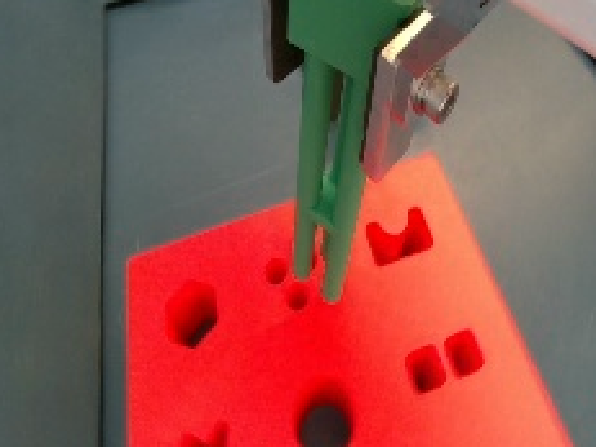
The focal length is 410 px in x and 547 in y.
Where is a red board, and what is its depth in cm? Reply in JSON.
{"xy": [447, 406], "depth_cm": 22.4}
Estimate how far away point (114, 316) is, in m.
0.312
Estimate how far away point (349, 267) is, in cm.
26.7
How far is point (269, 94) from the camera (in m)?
0.415
